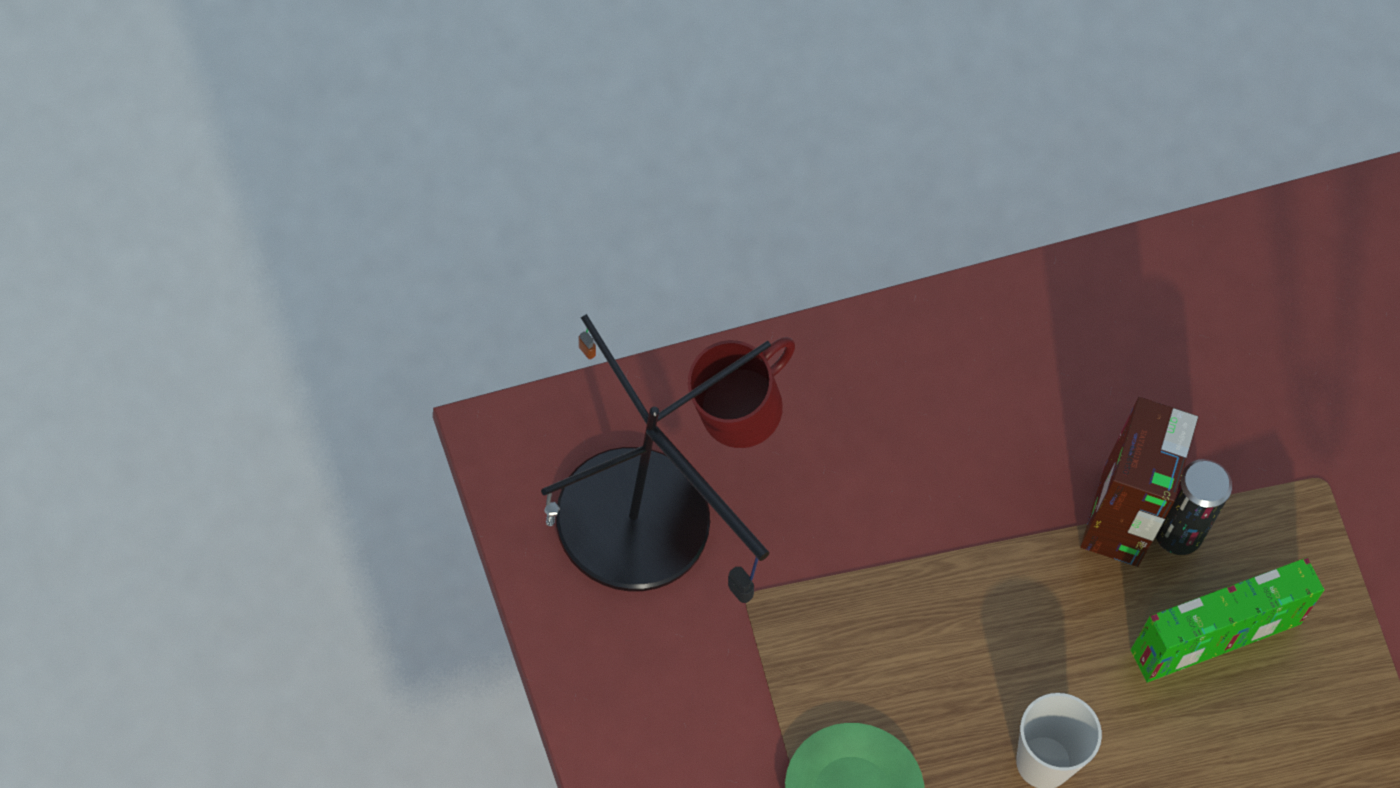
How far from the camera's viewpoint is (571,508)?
353.5 cm

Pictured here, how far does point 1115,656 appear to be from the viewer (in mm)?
3535

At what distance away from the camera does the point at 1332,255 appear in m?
3.768

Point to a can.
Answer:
(1195, 507)

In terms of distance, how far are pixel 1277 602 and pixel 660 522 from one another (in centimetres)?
63.1

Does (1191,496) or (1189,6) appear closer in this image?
(1191,496)

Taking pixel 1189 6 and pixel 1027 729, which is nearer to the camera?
pixel 1027 729

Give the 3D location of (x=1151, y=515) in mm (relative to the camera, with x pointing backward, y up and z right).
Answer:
(-3469, -122, 455)

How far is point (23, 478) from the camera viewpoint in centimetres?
447.6

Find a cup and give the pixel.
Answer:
(1056, 739)

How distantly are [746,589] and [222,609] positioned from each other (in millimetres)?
1262

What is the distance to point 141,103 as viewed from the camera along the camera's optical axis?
473.2cm

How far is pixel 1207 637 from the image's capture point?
3.464 meters

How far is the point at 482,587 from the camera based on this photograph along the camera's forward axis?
4472 mm

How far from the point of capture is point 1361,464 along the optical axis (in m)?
3.661

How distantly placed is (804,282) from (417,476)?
605 mm

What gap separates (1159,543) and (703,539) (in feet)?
1.569

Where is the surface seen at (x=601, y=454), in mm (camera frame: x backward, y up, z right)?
(-3565, -63, -102)

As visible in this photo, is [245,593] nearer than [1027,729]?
No
